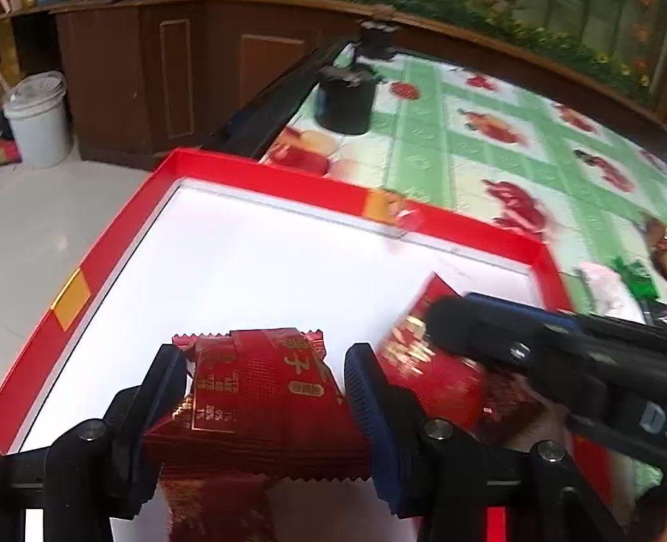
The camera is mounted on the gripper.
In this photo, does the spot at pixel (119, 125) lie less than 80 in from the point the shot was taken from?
yep
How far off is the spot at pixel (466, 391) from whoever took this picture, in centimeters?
That's 13.5 cm.
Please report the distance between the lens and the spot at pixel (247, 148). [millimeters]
307 mm.
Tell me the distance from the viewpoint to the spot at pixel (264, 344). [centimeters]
Its depth is about 10.8 cm.
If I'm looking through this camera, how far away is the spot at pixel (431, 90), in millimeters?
I'd say 514 mm.
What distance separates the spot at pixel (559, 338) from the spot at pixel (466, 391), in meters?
Somewhere around 0.050 m.
